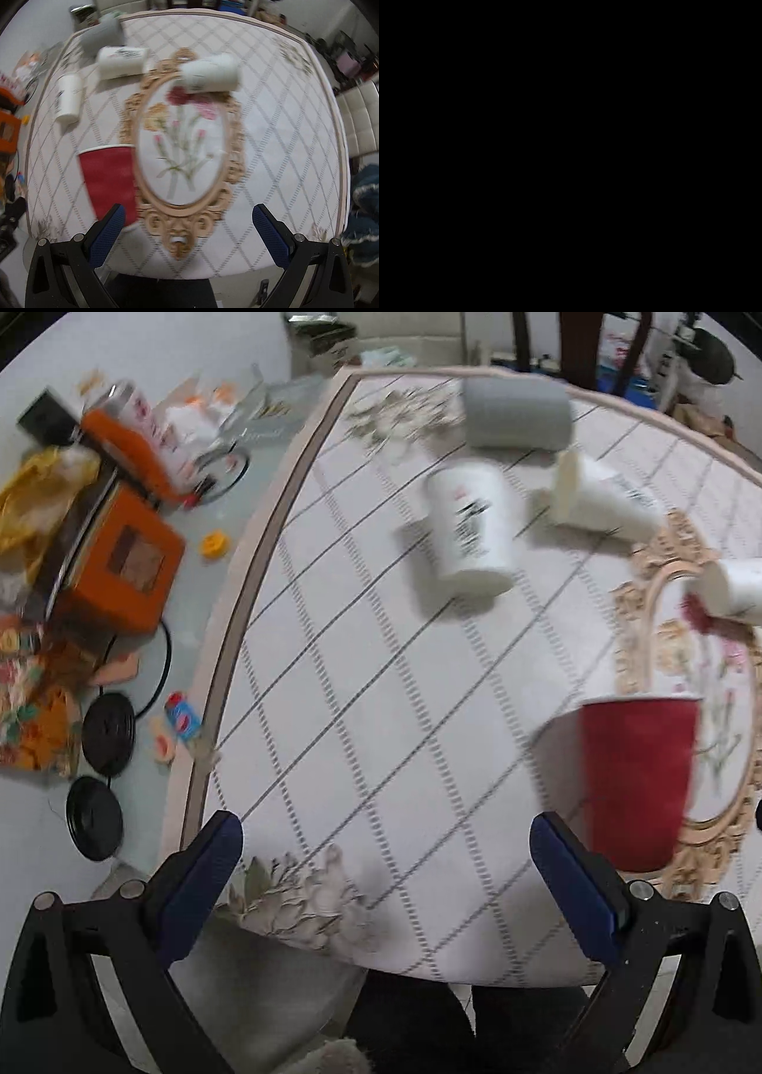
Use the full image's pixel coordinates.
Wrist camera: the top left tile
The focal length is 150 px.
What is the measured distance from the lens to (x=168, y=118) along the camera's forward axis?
256 mm

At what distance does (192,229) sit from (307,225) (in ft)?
0.835

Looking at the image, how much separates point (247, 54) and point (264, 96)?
0.423 feet

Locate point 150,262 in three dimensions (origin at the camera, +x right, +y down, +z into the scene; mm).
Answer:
(-69, 188, 209)

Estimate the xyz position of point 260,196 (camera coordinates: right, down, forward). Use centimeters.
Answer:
(12.4, 7.3, 23.7)

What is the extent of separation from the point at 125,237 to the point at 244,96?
1.122ft

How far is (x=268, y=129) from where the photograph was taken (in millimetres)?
260

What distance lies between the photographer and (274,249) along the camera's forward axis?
6.9 cm

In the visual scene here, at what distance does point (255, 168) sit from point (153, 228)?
201 mm

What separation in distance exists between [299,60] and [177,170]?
49.3 cm

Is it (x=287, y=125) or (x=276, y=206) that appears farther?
(x=287, y=125)

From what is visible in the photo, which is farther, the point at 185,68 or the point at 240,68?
the point at 240,68

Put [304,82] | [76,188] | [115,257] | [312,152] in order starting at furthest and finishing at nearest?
[304,82] → [312,152] → [76,188] → [115,257]

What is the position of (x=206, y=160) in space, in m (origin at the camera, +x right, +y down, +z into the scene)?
(0.028, 0.011, 0.245)

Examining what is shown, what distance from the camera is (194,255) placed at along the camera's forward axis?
0.705 ft

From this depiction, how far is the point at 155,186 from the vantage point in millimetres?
235

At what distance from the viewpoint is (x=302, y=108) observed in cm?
27.6

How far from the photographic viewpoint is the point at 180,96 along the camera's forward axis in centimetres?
26.5

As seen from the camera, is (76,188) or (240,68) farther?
(240,68)

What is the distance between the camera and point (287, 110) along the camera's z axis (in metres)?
0.271

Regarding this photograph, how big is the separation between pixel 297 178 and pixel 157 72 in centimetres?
35.3

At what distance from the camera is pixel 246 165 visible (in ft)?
0.807

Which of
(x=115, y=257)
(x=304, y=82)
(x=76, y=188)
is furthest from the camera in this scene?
(x=304, y=82)
